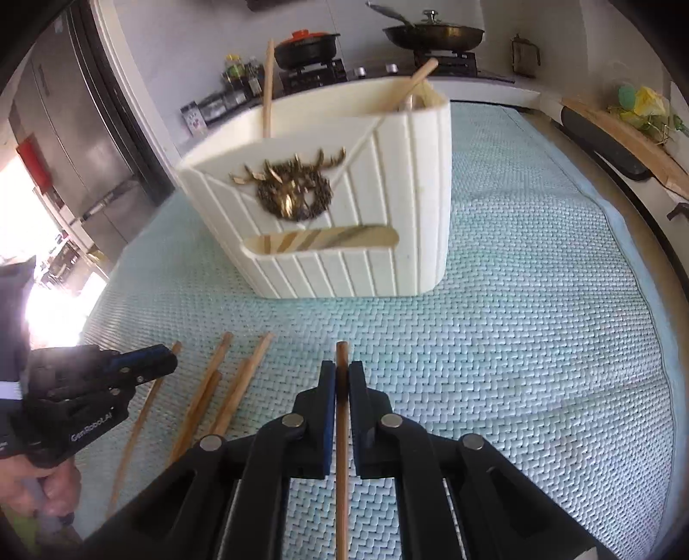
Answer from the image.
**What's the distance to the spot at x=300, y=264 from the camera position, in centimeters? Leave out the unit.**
15.6

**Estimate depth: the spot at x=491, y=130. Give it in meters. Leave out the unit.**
0.329

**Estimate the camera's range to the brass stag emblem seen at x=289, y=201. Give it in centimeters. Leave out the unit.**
11.5

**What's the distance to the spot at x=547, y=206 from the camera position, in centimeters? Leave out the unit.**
20.2

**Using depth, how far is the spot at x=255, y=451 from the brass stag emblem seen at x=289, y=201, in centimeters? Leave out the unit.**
10.2

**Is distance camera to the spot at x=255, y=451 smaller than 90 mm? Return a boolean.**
true

